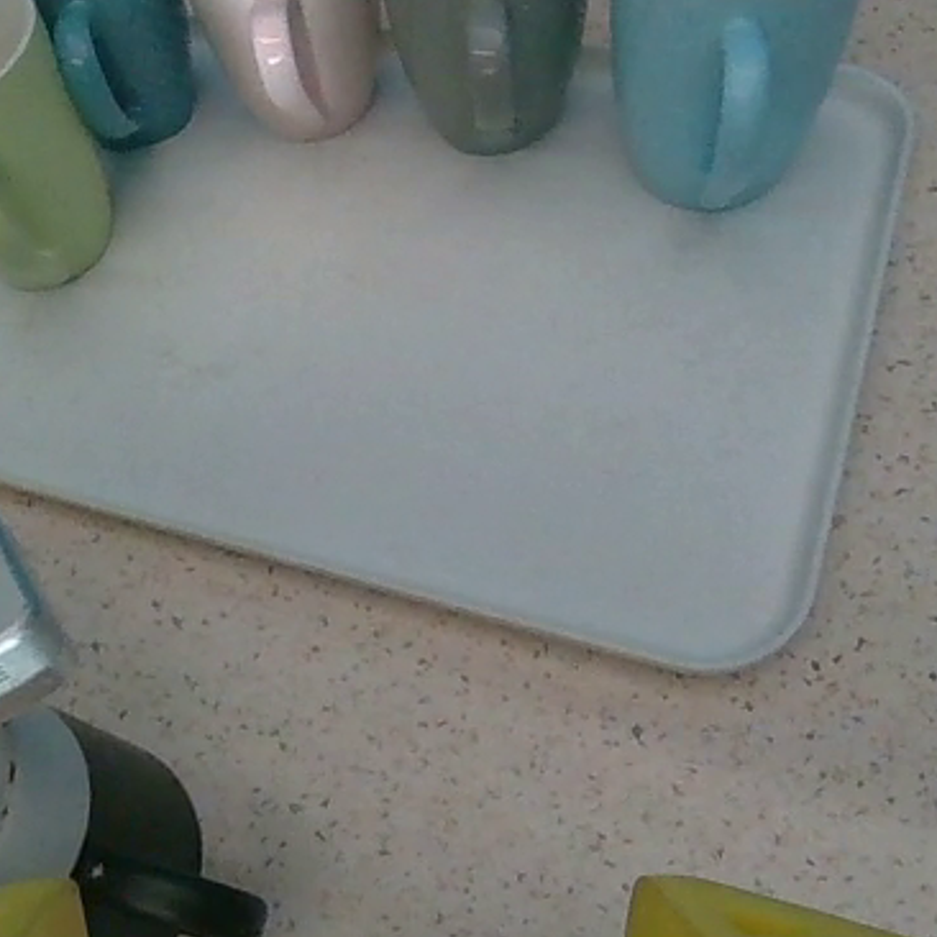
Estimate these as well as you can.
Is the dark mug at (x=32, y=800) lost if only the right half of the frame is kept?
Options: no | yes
yes
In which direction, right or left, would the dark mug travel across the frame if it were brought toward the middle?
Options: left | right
right
